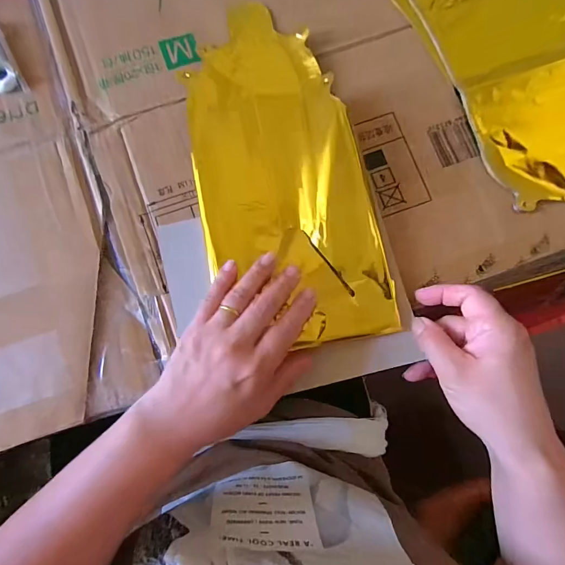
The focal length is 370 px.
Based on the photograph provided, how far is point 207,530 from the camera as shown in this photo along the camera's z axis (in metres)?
0.27

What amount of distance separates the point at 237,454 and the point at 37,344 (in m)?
0.22

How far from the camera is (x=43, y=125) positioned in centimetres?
33.8

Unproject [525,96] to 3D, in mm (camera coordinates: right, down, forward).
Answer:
(226, -172, 367)

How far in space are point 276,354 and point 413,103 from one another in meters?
0.27

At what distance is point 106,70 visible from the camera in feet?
1.16

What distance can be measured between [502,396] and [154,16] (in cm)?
44.6

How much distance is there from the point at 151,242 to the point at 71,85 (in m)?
0.17

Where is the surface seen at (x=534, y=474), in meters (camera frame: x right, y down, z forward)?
(0.163, 0.126, 0.236)

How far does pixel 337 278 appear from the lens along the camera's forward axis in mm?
304

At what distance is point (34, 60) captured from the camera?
352 millimetres

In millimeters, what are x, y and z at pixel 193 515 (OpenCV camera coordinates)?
(-74, 193, 286)

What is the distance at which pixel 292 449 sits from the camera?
15.18 inches

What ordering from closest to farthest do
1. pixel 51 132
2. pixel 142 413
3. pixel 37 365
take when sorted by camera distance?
pixel 142 413
pixel 37 365
pixel 51 132

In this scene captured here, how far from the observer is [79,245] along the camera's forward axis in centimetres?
30.9

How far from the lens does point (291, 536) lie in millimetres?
276

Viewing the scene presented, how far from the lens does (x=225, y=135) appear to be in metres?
0.33

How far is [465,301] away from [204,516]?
0.883ft

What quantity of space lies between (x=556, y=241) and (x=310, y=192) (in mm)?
217

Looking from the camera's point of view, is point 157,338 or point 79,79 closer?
point 157,338

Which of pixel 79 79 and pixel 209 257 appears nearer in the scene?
pixel 209 257

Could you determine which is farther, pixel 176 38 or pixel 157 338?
pixel 176 38

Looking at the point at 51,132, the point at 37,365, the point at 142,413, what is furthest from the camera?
the point at 51,132
